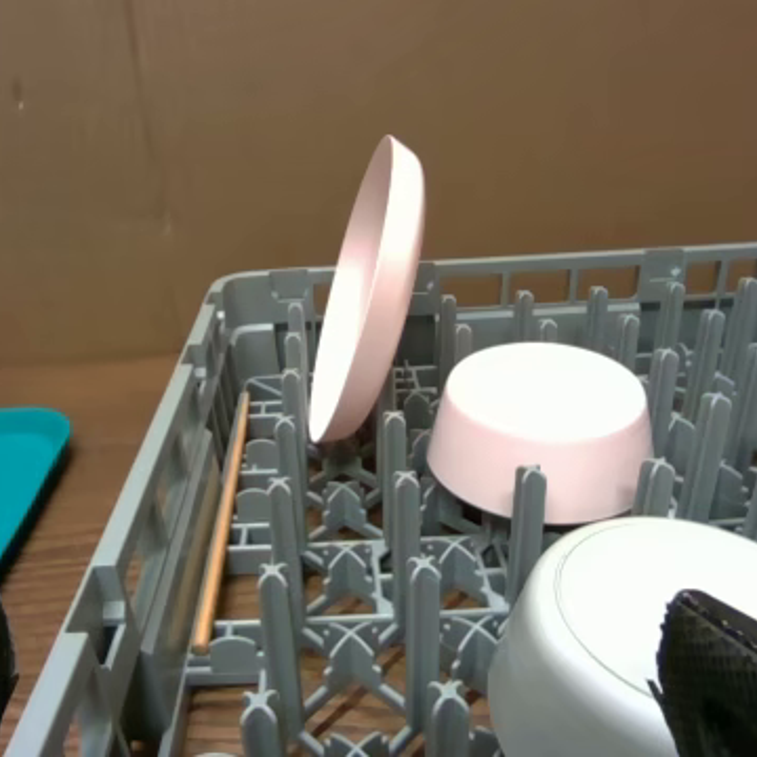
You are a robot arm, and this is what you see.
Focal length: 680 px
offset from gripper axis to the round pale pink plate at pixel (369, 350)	right by 0.6 inches and down by 2.0 inches
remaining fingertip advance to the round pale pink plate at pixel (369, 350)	9.0 inches
